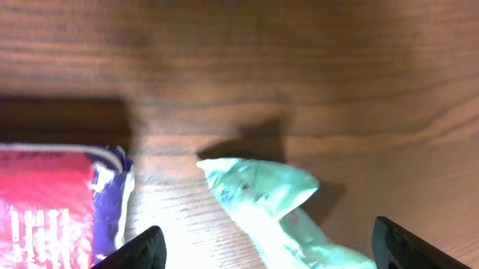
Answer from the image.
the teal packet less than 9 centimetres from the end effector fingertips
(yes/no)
Yes.
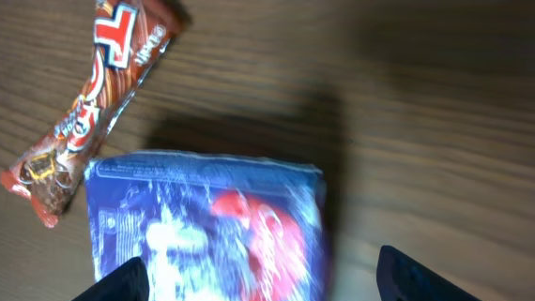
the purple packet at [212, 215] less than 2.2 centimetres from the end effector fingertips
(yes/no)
No.
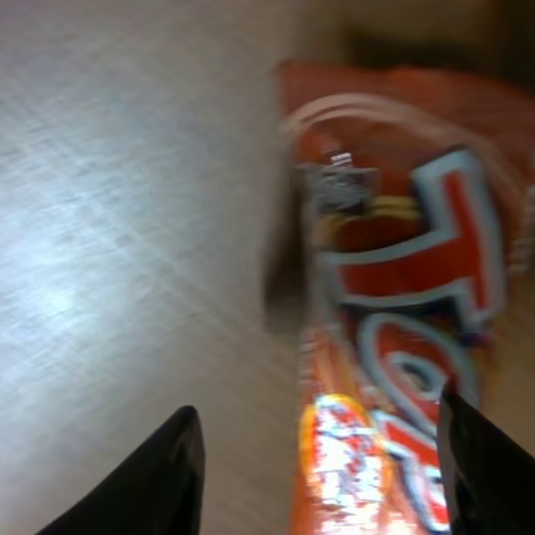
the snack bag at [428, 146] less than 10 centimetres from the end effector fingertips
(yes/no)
Yes.
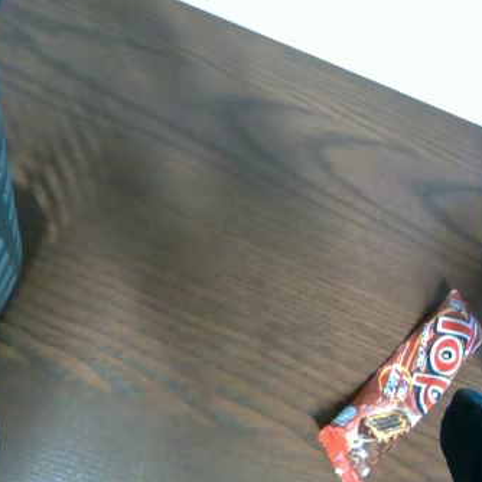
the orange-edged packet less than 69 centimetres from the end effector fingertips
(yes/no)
Yes.
